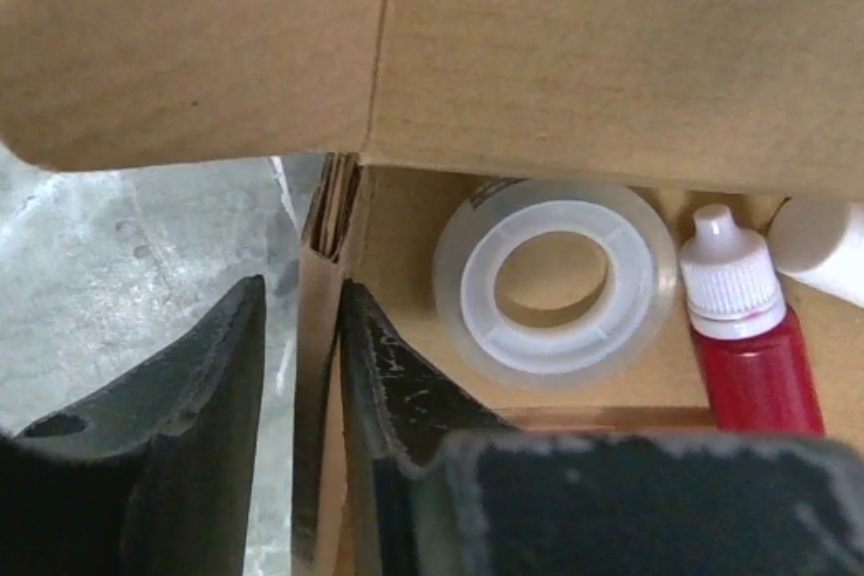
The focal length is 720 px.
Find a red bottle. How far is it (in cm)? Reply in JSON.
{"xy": [745, 330], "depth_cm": 14.0}
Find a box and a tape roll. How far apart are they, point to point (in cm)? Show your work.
Box: pixel (692, 5), depth ≈ 8.2 cm
Tape roll: pixel (527, 355), depth ≈ 15.5 cm
Offset in the image plane ≈ 5.5 cm
Depth offset = 15.5 - 8.2 = 7.3 cm
Distance = sqrt(offset in the image plane^2 + depth offset^2) = sqrt(5.5^2 + 7.3^2) = 9.1 cm
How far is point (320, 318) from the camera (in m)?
0.12
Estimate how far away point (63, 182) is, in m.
0.15
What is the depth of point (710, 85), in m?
0.09
